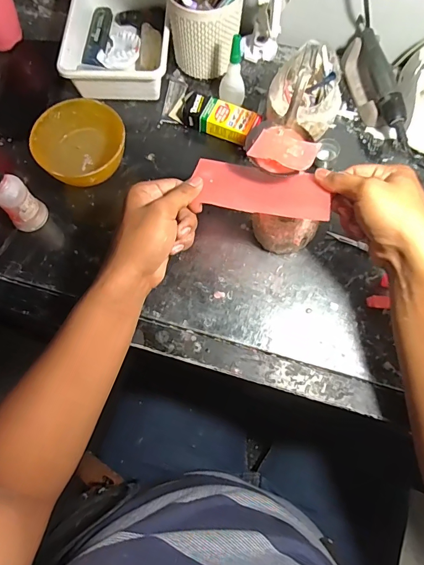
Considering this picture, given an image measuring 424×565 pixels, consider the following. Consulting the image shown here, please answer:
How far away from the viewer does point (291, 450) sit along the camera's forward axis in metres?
0.650

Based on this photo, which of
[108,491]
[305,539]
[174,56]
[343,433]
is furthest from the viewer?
[343,433]

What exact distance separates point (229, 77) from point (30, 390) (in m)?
0.435

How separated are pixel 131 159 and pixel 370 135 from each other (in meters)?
0.326

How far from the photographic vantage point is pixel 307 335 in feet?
1.462

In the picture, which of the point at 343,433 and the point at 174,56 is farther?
the point at 343,433

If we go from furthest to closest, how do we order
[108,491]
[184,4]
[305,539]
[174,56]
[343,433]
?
[343,433]
[174,56]
[108,491]
[184,4]
[305,539]

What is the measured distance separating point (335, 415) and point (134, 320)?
423 mm

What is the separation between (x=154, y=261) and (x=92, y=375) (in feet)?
0.409

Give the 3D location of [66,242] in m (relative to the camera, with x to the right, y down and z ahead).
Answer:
(-0.182, -0.050, 0.475)

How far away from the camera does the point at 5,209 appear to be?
1.424ft

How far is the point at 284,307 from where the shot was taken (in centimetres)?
45.3

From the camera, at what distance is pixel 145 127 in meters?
0.531

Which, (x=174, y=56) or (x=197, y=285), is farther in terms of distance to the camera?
(x=174, y=56)

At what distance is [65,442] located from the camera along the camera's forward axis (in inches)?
14.50

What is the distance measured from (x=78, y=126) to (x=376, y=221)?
1.227 feet

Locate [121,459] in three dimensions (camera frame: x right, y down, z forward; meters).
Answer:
(-0.131, 0.255, 0.566)

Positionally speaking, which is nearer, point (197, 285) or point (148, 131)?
point (197, 285)

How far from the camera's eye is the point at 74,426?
1.222 feet

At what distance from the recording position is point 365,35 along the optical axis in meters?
0.519

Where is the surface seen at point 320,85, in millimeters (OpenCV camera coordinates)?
(130, -237, 463)

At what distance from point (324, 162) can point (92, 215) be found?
30.6cm

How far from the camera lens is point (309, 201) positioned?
391 mm
